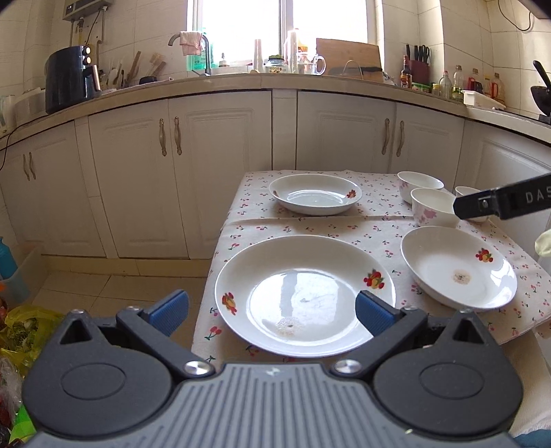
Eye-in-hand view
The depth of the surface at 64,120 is 72.9 centimeters.
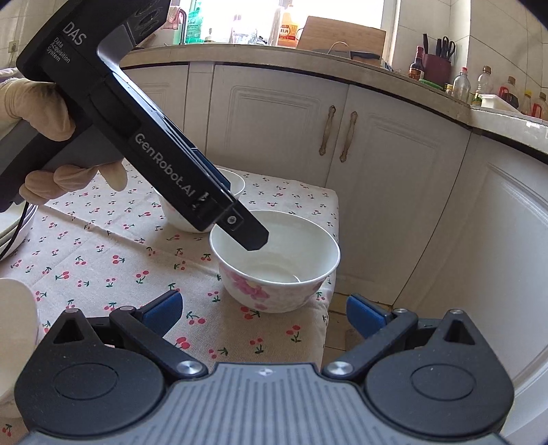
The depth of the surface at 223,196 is 11.2 centimeters.
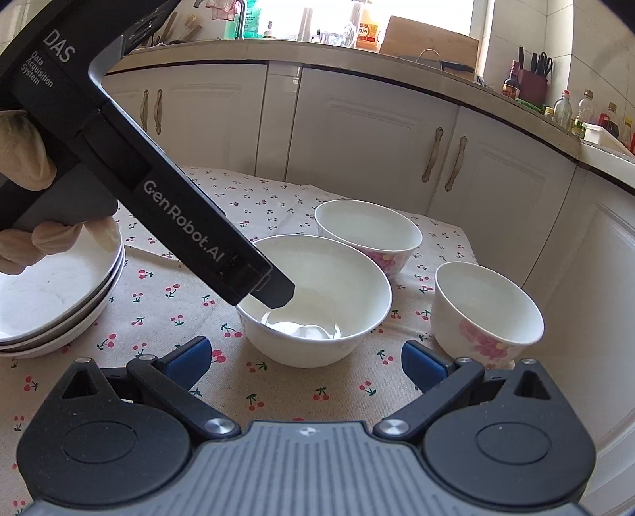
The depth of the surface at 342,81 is 58.4 centimeters.
